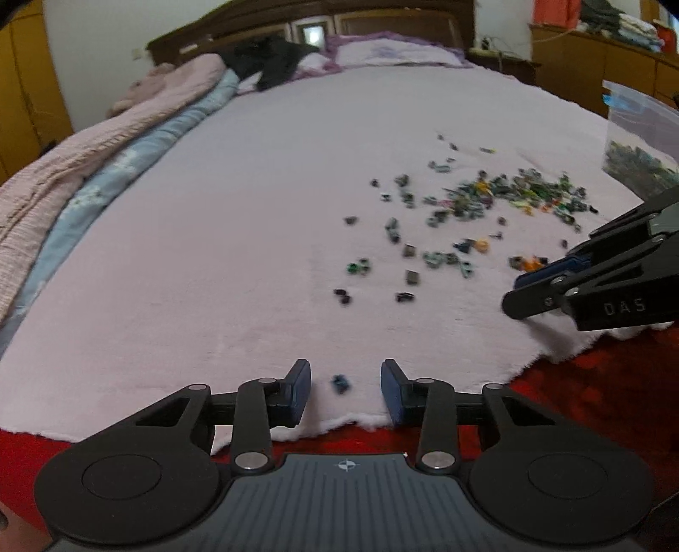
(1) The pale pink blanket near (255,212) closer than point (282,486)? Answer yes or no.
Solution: no
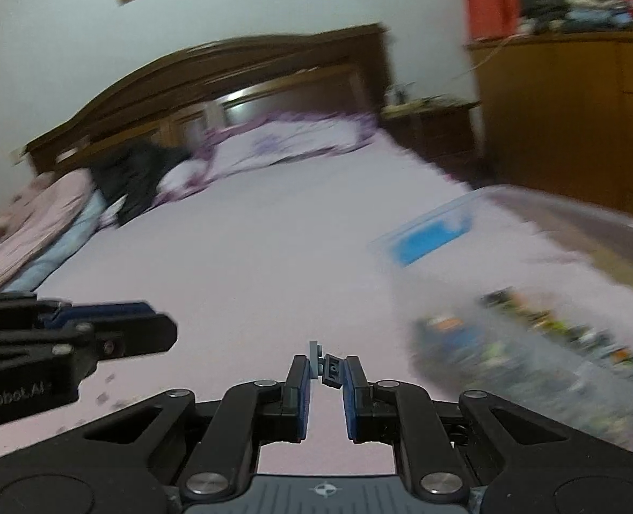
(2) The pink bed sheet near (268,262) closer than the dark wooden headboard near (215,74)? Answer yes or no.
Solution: yes
